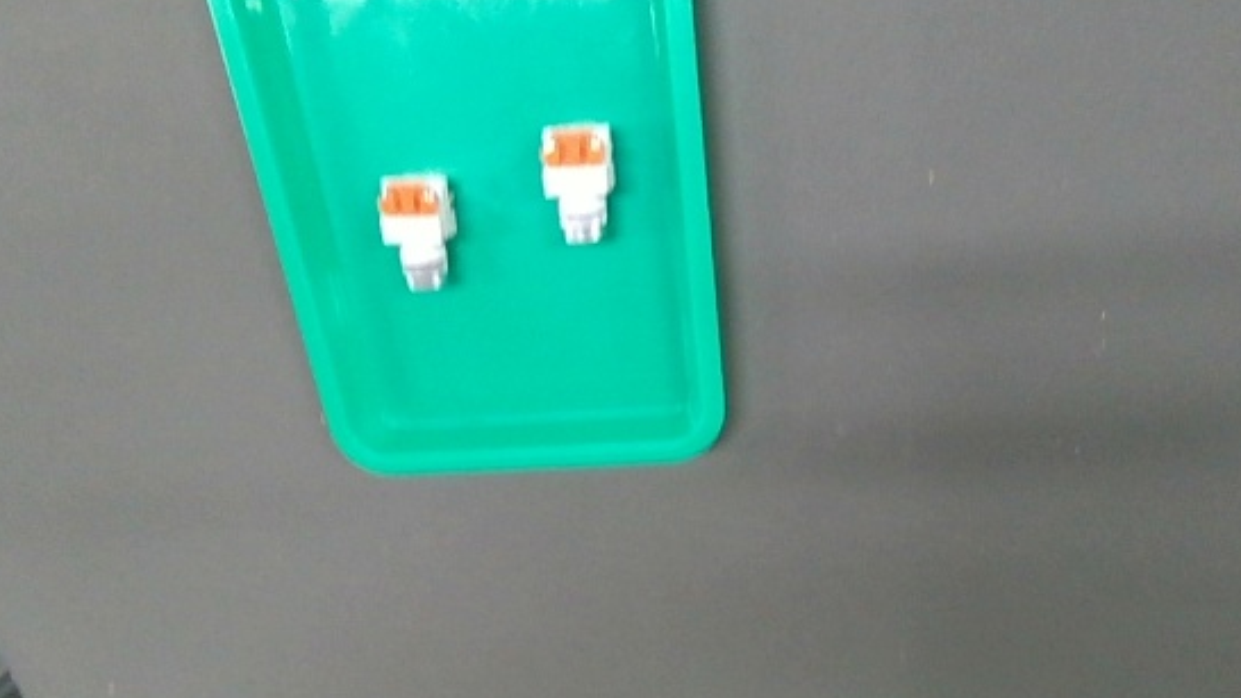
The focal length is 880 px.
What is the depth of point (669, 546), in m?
0.63
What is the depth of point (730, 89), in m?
0.49
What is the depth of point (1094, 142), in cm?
47.5
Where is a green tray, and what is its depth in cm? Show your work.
Position in the image: (394, 46)
Endpoints: (266, 204), (704, 170)
Apparent size = sqrt((704 - 266)**2 + (204 - 170)**2) = 439 px
Physical size ~ 26.3 cm
Distance from the camera = focal length * physical size / apparent size = 880 * 26.3 / 439 = 52.7 cm
